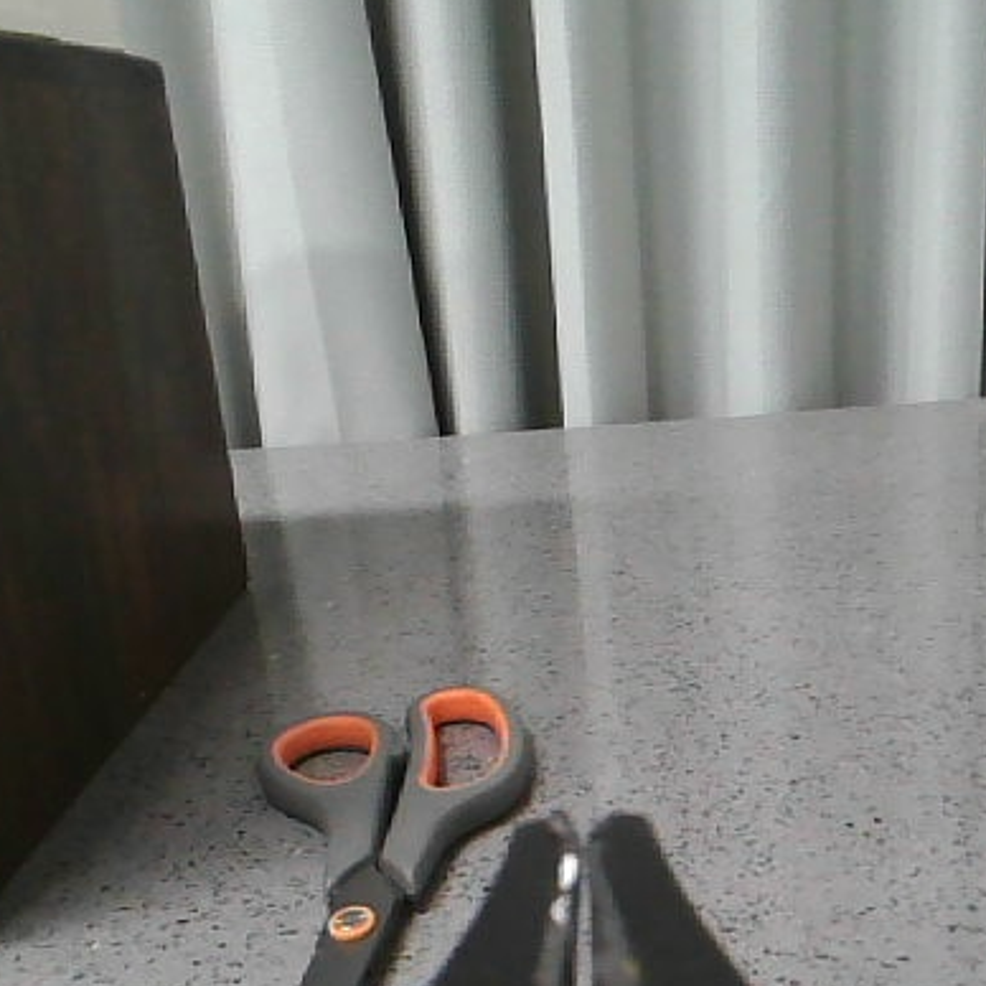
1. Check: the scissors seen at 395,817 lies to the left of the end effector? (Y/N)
Y
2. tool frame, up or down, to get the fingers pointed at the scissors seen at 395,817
Down
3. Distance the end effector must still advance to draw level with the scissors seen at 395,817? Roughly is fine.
Roughly 0.18m
